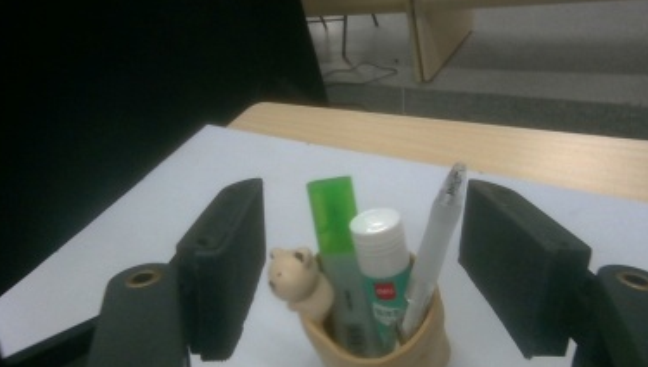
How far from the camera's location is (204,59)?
3.672 ft

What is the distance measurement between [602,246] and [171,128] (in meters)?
1.030

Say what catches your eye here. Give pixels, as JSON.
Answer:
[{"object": "pen holder", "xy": [379, 354]}]

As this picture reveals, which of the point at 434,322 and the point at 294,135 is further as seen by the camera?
the point at 294,135

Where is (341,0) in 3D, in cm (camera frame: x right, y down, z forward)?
(8.1, -84.8, 173.2)

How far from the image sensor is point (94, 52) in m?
0.903

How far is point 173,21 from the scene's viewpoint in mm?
1042

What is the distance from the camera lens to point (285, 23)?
1.244 metres

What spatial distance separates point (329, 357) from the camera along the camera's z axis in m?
0.184

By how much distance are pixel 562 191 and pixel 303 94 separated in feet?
3.878

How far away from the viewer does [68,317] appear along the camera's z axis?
0.346 m

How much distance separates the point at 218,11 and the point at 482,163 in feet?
3.412

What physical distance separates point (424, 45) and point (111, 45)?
1253mm

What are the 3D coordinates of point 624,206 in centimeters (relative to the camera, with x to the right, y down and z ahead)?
(21.7, 1.7, 26.6)

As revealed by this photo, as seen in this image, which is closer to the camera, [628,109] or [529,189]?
[529,189]

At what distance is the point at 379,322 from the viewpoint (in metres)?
0.189

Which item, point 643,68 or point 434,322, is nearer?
point 434,322

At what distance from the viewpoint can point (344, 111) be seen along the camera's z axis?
51.3cm
